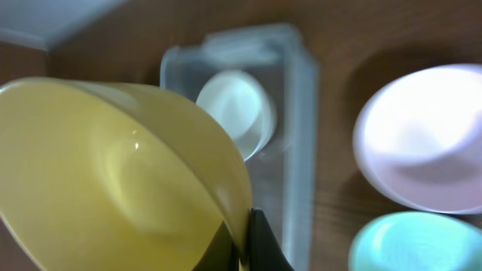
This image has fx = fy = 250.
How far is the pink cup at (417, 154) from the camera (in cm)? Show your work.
True size ~ 12.7 cm
Edges: (417, 71), (417, 208)
Size in the image = 208 - 71 = 137 px
Distance from the camera = focal length * true size / size in the image = 250 * 12.7 / 137 = 23.2 cm
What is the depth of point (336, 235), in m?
0.298
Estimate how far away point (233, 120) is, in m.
0.354
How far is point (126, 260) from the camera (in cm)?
13.2
